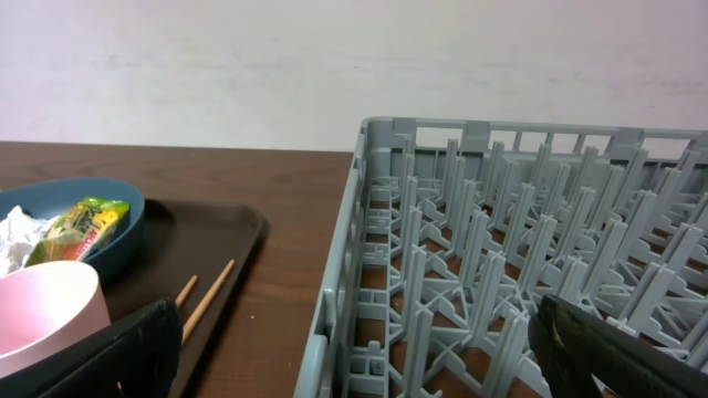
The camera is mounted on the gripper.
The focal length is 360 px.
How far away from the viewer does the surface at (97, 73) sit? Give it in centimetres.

about 57.4 centimetres

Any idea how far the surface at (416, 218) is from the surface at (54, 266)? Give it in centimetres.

about 25.5 centimetres

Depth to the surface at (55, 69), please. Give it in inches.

about 22.7 inches

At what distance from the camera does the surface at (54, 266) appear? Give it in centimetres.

about 23.3 centimetres

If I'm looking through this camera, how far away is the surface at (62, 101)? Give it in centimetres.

about 60.3 centimetres

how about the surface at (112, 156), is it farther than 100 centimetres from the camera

no

